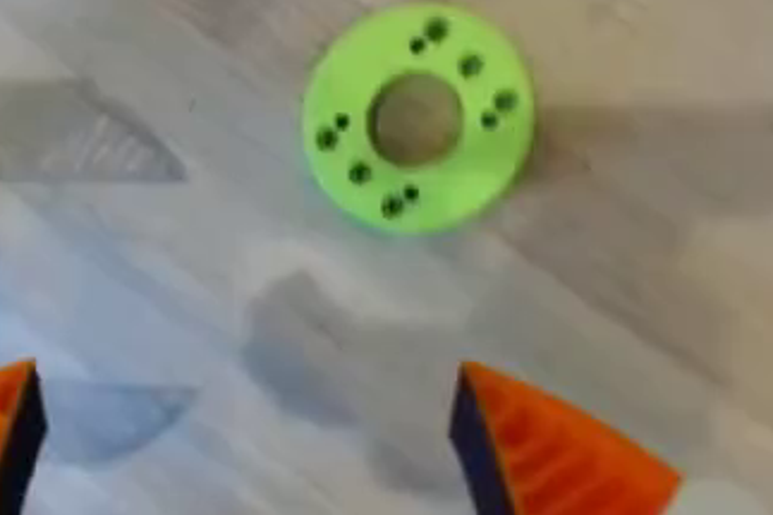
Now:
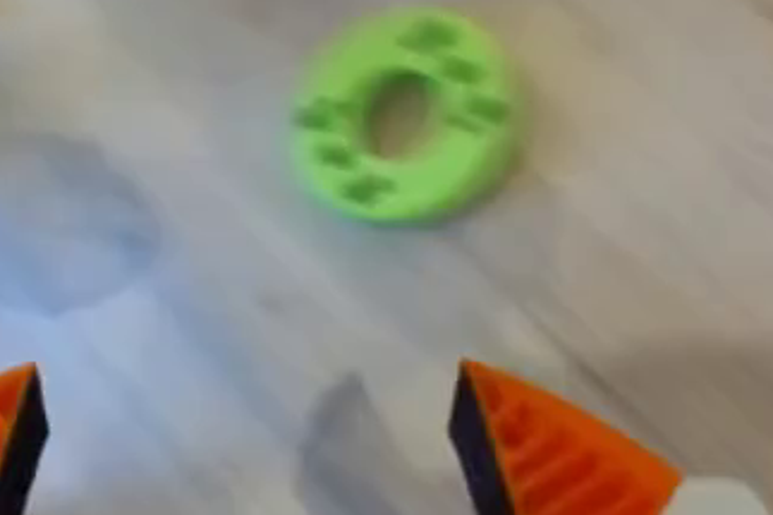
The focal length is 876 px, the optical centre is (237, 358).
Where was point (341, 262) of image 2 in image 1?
[377, 271]
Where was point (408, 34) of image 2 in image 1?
[417, 36]
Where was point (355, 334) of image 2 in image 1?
[405, 339]
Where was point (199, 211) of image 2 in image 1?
[220, 242]
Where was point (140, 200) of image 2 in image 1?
[153, 239]
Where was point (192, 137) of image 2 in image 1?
[196, 166]
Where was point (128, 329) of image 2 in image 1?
[168, 370]
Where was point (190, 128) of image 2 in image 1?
[192, 157]
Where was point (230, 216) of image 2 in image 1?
[254, 242]
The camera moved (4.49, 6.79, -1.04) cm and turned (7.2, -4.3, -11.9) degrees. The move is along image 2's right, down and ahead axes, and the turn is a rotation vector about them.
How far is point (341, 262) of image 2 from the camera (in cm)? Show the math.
Match in image 1: (377, 271)
Lens distortion: small
Without the rotation = (377, 271) rotated by (-7.2, 4.3, 11.9) degrees = (448, 418)
Parallax in y = 418 - 262 = 156 px
Pixels from centre = 418 - 358 = 60 px
Depth = (focal length × move down - pixels from centre × move ahead) / parallax = (876 × 6.79 - 60 × (-1.04)) / 156 = (5948.04 - (-62.4)) / 156 = 6010.44 / 156 = 38.5 cm
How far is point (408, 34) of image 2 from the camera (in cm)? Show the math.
Match in image 1: (417, 36)
Lens distortion: small
Without the rotation = (417, 36) rotated by (-7.2, 4.3, 11.9) degrees = (530, 200)
Parallax in y = 200 - 34 = 166 px
Pixels from centre = 200 - 358 = -158 px
Depth = (focal length × move down - pixels from centre × move ahead) / parallax = (876 × 6.79 - (-158) × (-1.04)) / 166 = (5948.04 - 164.32) / 166 = 5783.72 / 166 = 34.8 cm
